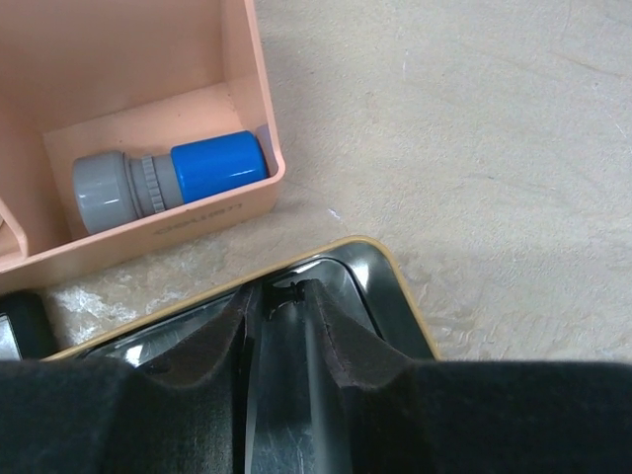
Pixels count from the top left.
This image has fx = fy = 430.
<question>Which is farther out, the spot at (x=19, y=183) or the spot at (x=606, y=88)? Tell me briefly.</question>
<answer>The spot at (x=606, y=88).</answer>
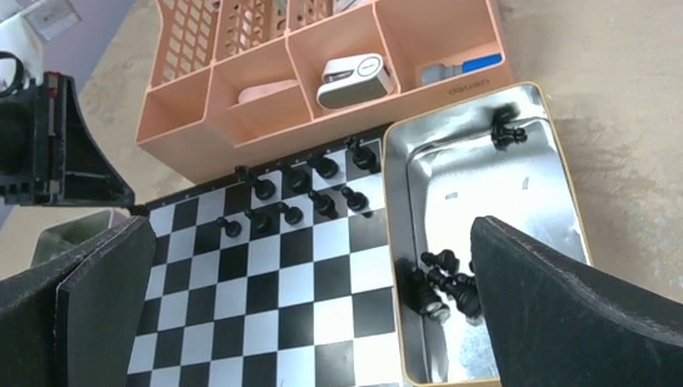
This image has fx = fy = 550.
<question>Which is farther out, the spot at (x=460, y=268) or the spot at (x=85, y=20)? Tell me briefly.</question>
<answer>The spot at (x=85, y=20).</answer>
